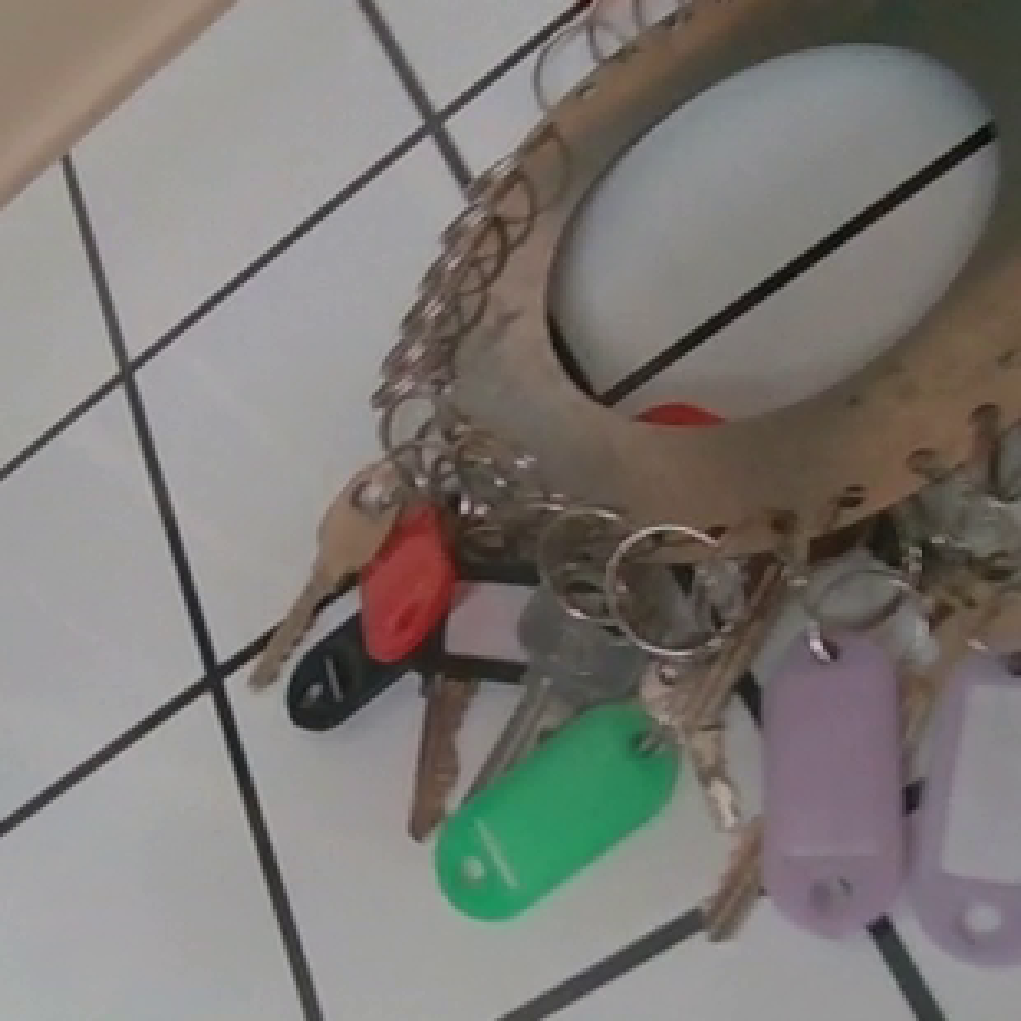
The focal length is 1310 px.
Prompt: A tool is carried from the red tag near 410,587 straight over to the green tag near 591,785. Does it head right or left in the picture?
Response: Right

Prompt: In a frame centered on the green tag near 591,785 with image x pointing right, is the x coordinate of the red tag near 410,587 negative or positive?
Response: Negative

